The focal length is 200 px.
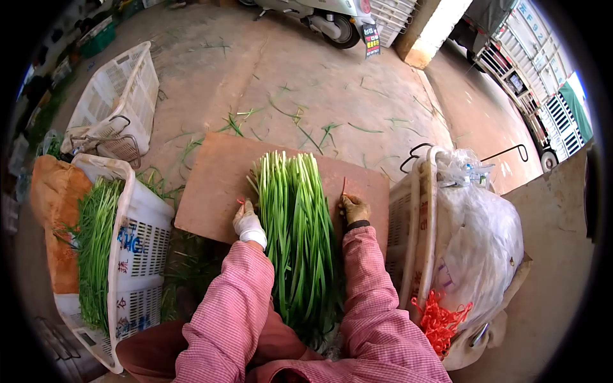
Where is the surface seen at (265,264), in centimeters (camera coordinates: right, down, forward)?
(-6.3, 12.6, 32.8)

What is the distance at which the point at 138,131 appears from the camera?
63.1 centimetres

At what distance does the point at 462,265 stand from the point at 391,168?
2.438ft

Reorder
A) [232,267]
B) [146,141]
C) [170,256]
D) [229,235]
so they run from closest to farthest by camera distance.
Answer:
[232,267] → [229,235] → [170,256] → [146,141]

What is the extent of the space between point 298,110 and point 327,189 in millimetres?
633

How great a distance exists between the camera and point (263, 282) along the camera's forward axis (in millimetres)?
306

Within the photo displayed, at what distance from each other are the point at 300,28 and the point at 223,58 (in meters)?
0.81

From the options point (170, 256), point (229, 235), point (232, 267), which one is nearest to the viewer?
point (232, 267)

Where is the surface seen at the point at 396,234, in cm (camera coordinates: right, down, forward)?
(32.8, 14.0, 60.8)

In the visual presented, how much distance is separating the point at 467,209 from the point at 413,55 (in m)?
1.80

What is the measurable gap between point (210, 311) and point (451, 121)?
2.06 meters

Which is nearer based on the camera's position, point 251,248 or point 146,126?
point 251,248

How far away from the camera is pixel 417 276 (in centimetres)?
43.5

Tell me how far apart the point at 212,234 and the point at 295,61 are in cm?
123.6

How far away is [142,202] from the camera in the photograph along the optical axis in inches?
16.85

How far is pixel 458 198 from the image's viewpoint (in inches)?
15.31

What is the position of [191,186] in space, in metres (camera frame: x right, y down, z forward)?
(-0.295, -0.019, 0.472)

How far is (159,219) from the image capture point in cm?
55.3

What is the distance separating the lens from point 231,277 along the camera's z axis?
0.28 m

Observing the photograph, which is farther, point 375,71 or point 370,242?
point 375,71

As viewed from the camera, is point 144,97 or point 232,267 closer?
point 232,267

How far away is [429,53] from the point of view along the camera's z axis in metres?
1.20

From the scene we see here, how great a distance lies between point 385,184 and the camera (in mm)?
578
